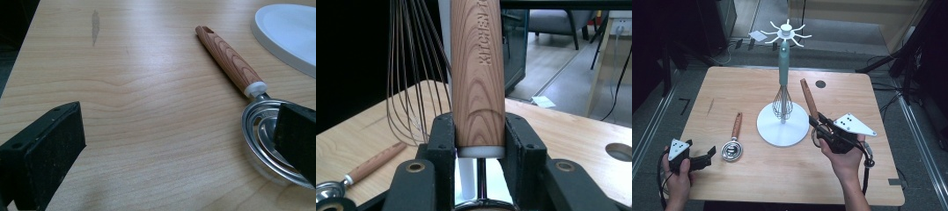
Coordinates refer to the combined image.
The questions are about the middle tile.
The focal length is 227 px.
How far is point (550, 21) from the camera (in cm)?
282.8
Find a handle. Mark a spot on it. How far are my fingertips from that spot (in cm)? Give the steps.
Where the fingertips would meet: pixel (482, 138), depth ≈ 11.2 cm
Handle: pixel (477, 78), depth ≈ 9.5 cm
Ahead = object depth − fingertip depth = 9.5 − 11.2 = -1.7 cm
Right of the fingertips ≈ -0.4 cm
Down from the fingertips ≈ -2.6 cm
Total distance = √(ahead² + right² + down²) = √((-1.7)² + (-0.4)² + (-2.6)²) = 3.1 cm
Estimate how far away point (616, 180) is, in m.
0.337
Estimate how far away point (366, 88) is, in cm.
125.6
